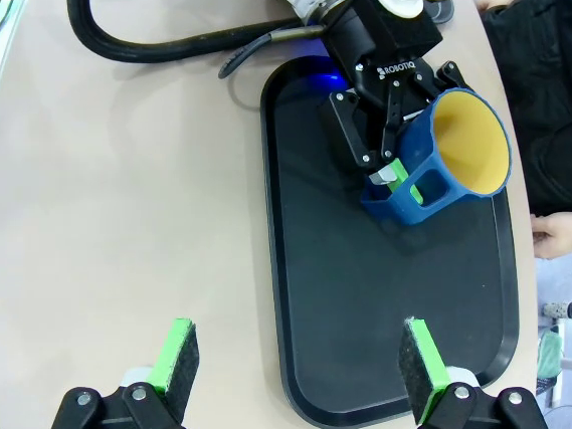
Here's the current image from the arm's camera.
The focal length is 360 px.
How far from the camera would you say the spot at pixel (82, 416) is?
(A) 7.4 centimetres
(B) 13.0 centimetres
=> A
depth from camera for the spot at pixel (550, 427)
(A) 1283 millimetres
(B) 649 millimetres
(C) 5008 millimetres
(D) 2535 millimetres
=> A
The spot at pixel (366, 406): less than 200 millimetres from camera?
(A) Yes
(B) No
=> B
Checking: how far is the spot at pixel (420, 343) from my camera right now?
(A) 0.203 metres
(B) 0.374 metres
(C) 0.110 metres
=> C
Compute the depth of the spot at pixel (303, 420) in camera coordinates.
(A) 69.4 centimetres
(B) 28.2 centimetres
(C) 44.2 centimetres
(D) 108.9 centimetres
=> B
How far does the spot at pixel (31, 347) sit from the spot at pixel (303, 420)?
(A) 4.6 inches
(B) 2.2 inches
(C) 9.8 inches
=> C
